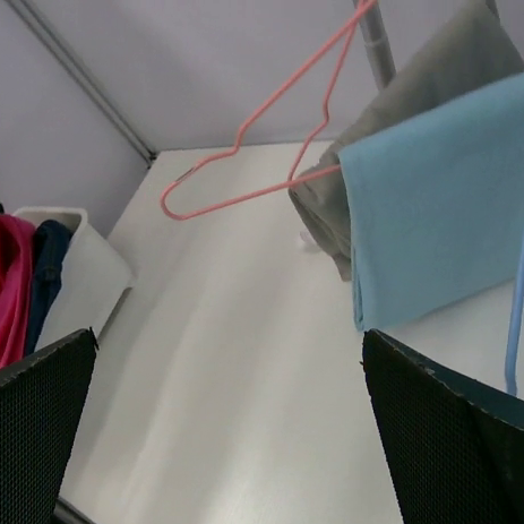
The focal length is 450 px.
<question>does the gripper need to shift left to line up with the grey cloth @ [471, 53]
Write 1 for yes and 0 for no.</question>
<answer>0</answer>
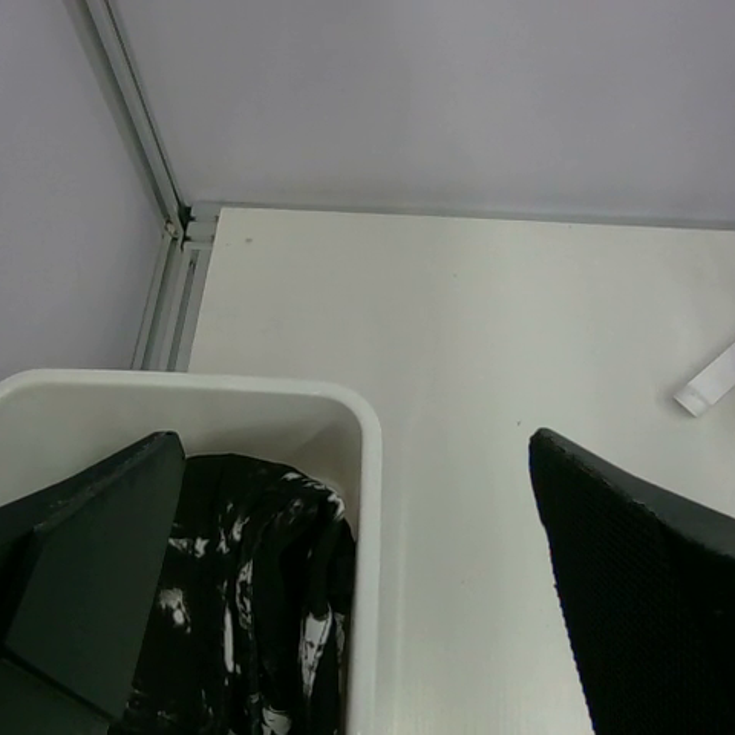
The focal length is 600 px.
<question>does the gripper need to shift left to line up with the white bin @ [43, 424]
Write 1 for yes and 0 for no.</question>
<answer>1</answer>
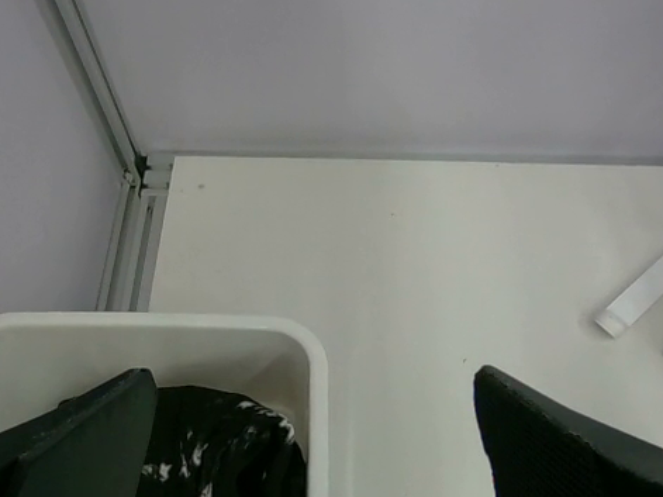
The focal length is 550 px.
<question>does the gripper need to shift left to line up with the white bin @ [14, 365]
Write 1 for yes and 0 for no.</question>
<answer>1</answer>
